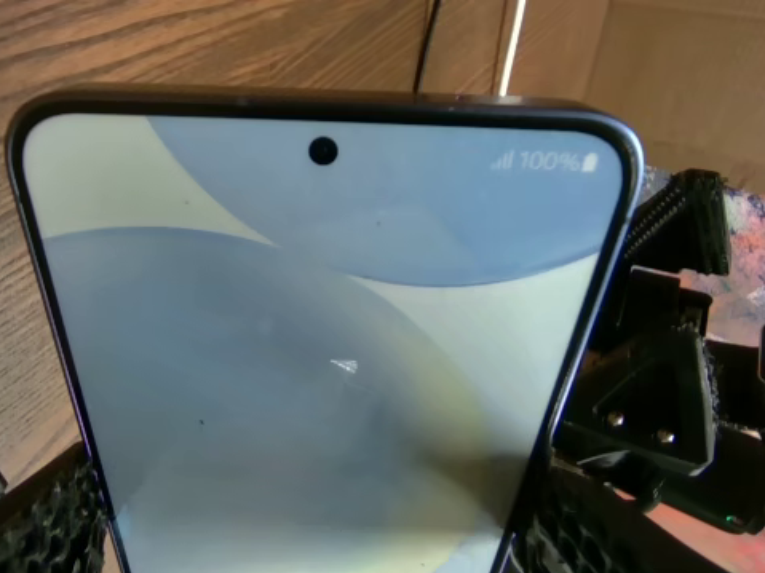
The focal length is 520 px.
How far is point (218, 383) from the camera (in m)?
0.08
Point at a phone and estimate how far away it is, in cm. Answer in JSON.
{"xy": [323, 257], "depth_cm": 6.7}
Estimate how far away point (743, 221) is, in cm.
74.9
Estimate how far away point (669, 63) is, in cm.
68.1
